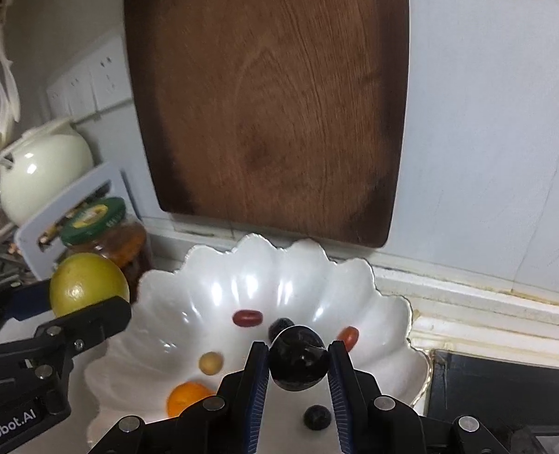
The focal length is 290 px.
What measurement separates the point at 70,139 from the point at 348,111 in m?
0.346

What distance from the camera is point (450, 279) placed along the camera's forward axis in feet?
0.861

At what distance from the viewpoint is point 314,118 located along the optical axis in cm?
20.8

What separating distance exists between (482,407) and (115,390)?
1.108 feet

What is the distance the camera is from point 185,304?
0.289m

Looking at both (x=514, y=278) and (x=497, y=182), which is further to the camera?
(x=514, y=278)

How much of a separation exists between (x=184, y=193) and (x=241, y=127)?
111 mm

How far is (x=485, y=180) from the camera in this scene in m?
0.199

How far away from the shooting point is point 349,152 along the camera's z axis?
209 mm

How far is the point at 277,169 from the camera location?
0.246m

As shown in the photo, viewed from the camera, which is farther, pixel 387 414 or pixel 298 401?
pixel 298 401

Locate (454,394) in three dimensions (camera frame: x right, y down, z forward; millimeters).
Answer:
(161, 149, 193)

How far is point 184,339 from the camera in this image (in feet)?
0.895

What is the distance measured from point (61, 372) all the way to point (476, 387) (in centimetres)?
31.1

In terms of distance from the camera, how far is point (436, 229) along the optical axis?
24.5 cm

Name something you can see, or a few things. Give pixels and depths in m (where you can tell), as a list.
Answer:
- red oblong date [247,318]: 0.282 m
- small tan fruit [210,363]: 0.235 m
- dark berry [317,417]: 0.185 m
- dark round plum [297,357]: 0.104 m
- red-orange cherry tomato [348,338]

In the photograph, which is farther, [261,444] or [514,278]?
[514,278]

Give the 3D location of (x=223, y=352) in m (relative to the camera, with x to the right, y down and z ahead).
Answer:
(-0.058, 0.125, 0.264)
